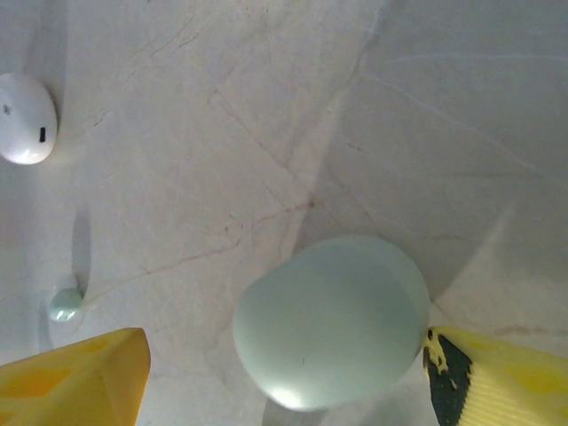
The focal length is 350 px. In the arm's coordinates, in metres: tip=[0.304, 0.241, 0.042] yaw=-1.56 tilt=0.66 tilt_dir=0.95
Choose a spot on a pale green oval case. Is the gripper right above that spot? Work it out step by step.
Pale green oval case: at (330, 319)
Where the gripper would land: (291, 340)
Error right in the image ≈ 0.011 m
Error up in the image ≈ 0.008 m
Image right, in the arm's axes = (cos(yaw), sin(yaw)) = (cos(-1.56), sin(-1.56)) = (0.011, -1.000)
Image up, in the arm's axes = (-sin(yaw), cos(yaw)) = (1.000, 0.011)
Move = error right · image right + error up · image up = 0.011 · (0.011, -1.000) + 0.008 · (1.000, 0.011) = (0.008, -0.011) m
Goal = tip + move = (0.304, 0.241) + (0.008, -0.011) = (0.312, 0.230) m
Length of the move = √(0.008² + (-0.011)²) = 0.014 m
Lined up (within 0.02 m)? 0.014 < 0.02, so yes
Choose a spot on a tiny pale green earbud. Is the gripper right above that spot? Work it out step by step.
Tiny pale green earbud: at (67, 304)
Where the gripper would land: (291, 340)
Error right in the image ≈ -0.161 m
Error up in the image ≈ -0.025 m, after correcting for the viewing angle (in raw pixels, the point is above the landing spot)
Image right, in the arm's axes = (cos(yaw), sin(yaw)) = (cos(-1.56), sin(-1.56)) = (0.011, -1.000)
Image up, in the arm's axes = (-sin(yaw), cos(yaw)) = (1.000, 0.011)
Move = error right · image right + error up · image up = -0.161 · (0.011, -1.000) + (-0.025) · (1.000, 0.011) = (-0.027, 0.161) m
Goal = tip + move = (0.304, 0.241) + (-0.027, 0.161) = (0.277, 0.402) m
Length of the move = √((-0.027)² + 0.161²) = 0.163 m
Lined up (within 0.02 m)? 0.163 ≥ 0.02, so no
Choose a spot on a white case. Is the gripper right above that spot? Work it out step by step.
White case: at (27, 118)
Where the gripper would land: (291, 340)
Error right in the image ≈ -0.164 m
Error up in the image ≈ 0.079 m
Image right, in the arm's axes = (cos(yaw), sin(yaw)) = (cos(-1.56), sin(-1.56)) = (0.011, -1.000)
Image up, in the arm's axes = (-sin(yaw), cos(yaw)) = (1.000, 0.011)
Move = error right · image right + error up · image up = -0.164 · (0.011, -1.000) + 0.079 · (1.000, 0.011) = (0.077, 0.165) m
Goal = tip + move = (0.304, 0.241) + (0.077, 0.165) = (0.381, 0.406) m
Length of the move = √(0.077² + 0.165²) = 0.182 m
Lined up (within 0.02 m)? 0.182 ≥ 0.02, so no
